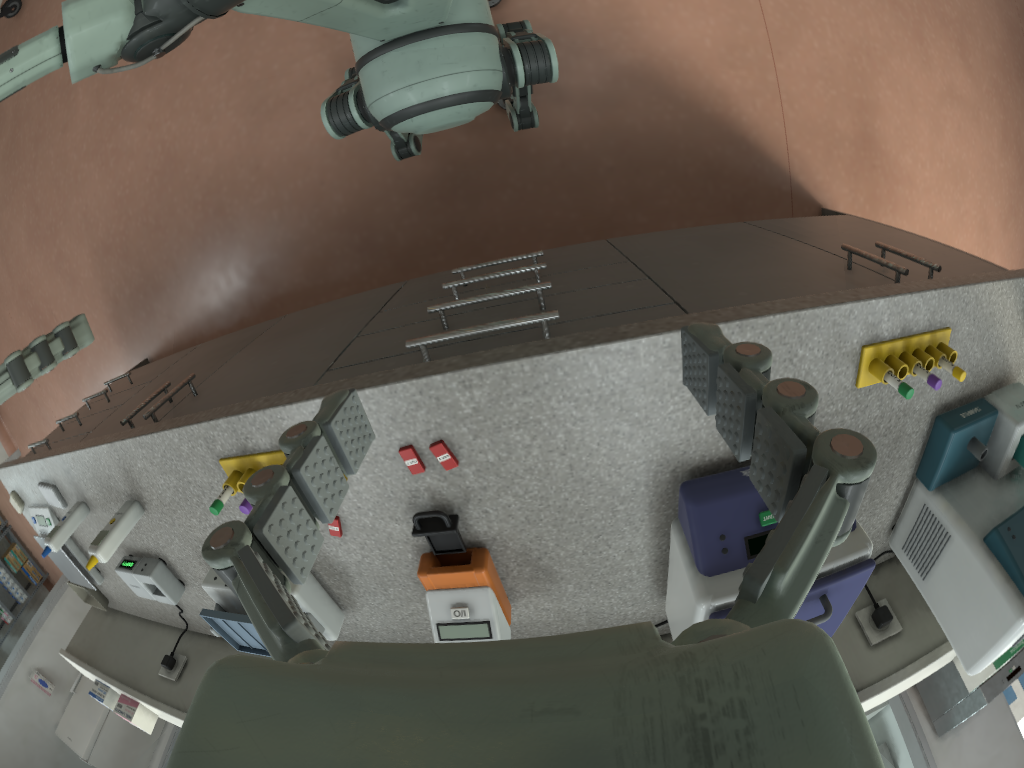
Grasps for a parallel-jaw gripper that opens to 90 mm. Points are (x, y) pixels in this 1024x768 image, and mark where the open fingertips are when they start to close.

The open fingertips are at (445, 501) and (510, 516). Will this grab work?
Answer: No

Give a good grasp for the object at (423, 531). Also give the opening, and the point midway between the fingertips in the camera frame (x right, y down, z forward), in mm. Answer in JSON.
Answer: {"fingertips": [[405, 506], [469, 519]], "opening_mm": 83, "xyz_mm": [-94, 164, 527]}

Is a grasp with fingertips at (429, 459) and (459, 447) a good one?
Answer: Yes

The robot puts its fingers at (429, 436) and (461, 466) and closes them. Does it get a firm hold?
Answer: Yes

